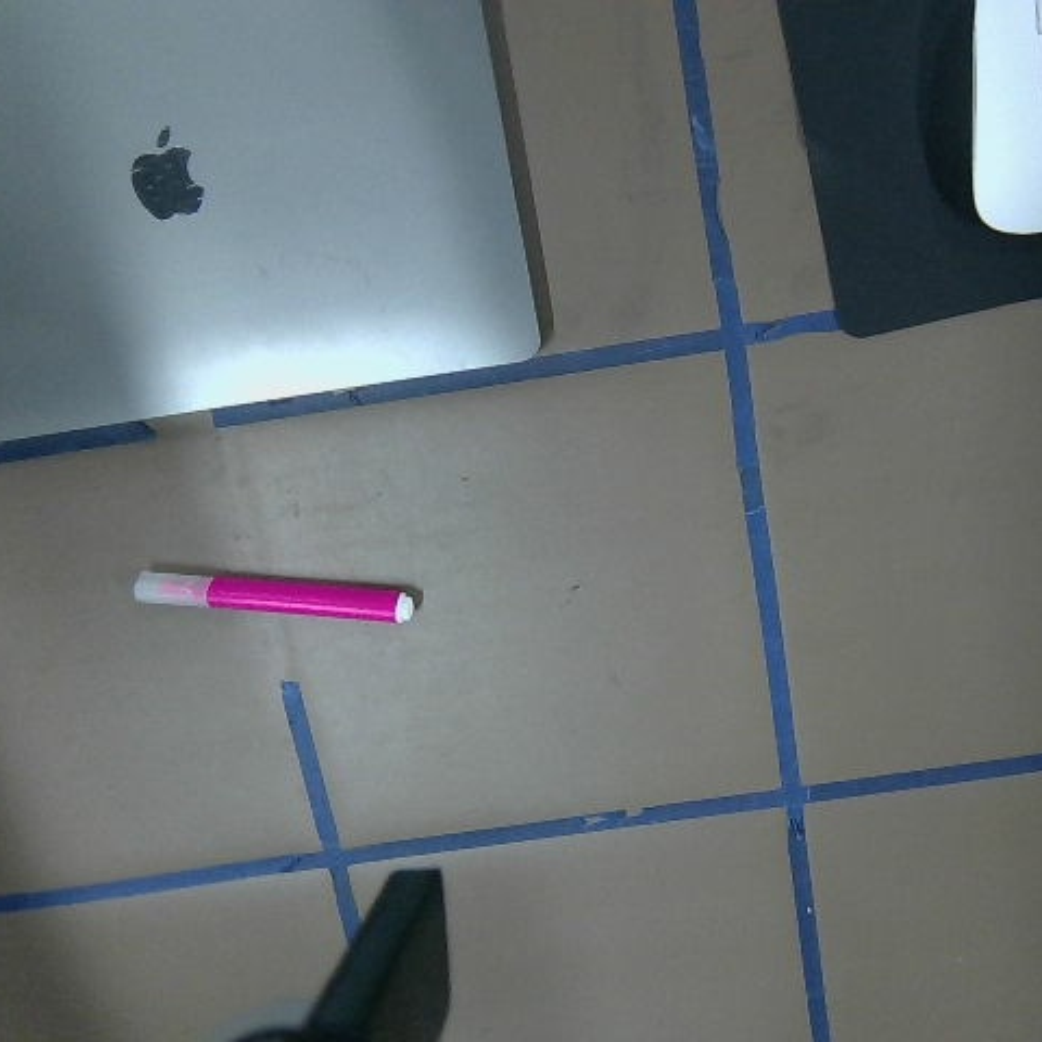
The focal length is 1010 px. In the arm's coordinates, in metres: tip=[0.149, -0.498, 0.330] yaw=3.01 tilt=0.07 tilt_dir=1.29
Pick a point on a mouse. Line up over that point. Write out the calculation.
Mouse: at (1040, 53)
Where the gripper would land: (704, 515)
Gap right in the image ≈ 0.144 m
Gap up in the image ≈ 0.201 m
Image right, in the arm's axes = (cos(yaw), sin(yaw)) = (cos(3.01), sin(3.01)) = (-0.991, 0.131)
Image up, in the arm's axes = (-sin(yaw), cos(yaw)) = (-0.131, -0.991)
Move = gap right × image right + gap up × image up = 0.144 × (-0.991, 0.131) + 0.201 × (-0.131, -0.991) = (-0.169, -0.180) m
Target = tip + move = (0.149, -0.498) + (-0.169, -0.180) = (-0.020, -0.678) m
Length of the move = √((-0.169)² + (-0.180)²) = 0.247 m
Lined up before moving (within 0.02 m)? 0.247 ≥ 0.02, so no
